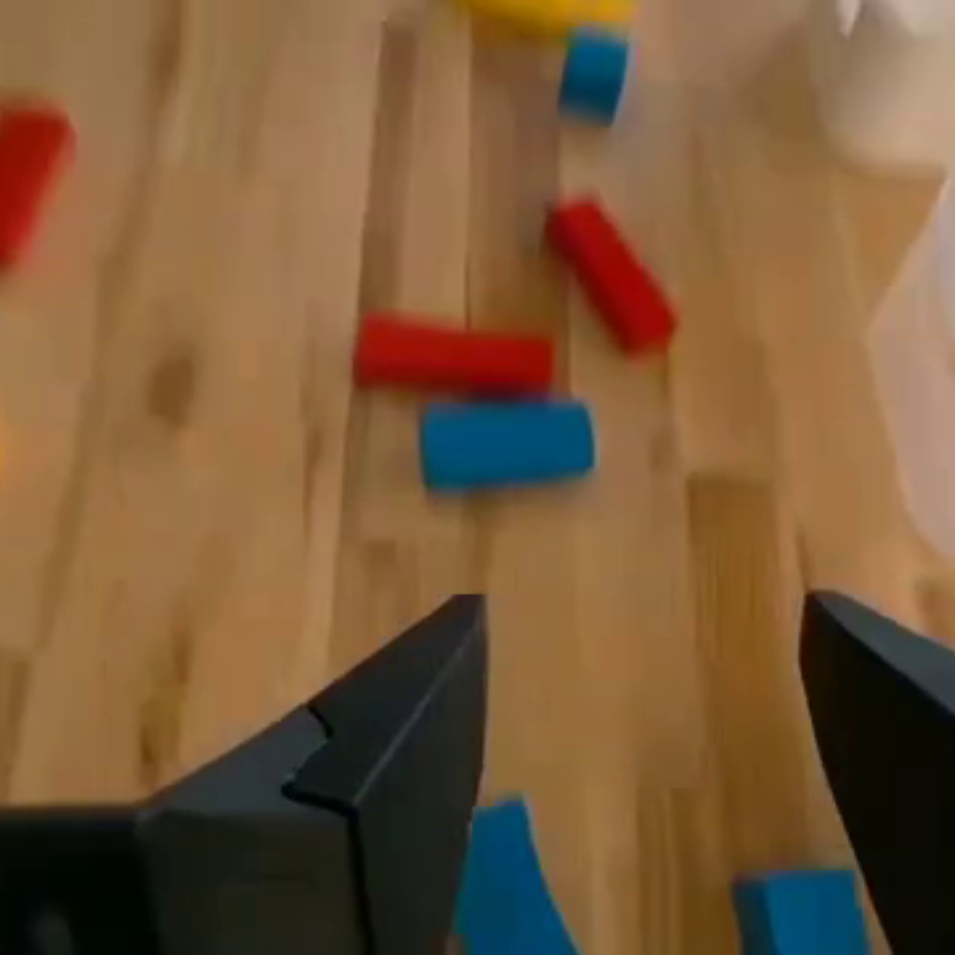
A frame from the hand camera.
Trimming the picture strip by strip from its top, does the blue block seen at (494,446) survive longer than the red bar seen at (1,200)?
Yes

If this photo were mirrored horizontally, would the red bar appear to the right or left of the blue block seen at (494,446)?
Right

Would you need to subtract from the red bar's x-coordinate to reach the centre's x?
No

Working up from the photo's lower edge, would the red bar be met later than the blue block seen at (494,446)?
Yes

